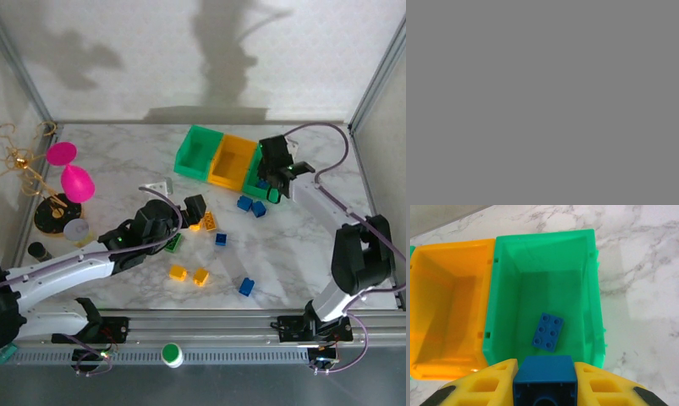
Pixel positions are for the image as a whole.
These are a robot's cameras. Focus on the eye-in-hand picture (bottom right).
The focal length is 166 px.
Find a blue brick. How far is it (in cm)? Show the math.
Position in the image: (544, 376)
Edges: (513, 380), (576, 380)
Span in the image = 576 - 513 = 63 px
True span ≈ 2.8 cm
Distance from the camera = focal length × true span / span in the image = 166 × 2.8 / 63 = 7.4 cm
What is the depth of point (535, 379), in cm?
7.2
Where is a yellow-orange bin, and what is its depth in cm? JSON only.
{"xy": [452, 259], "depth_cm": 24.1}
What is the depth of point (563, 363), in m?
0.088
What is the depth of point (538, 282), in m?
0.267
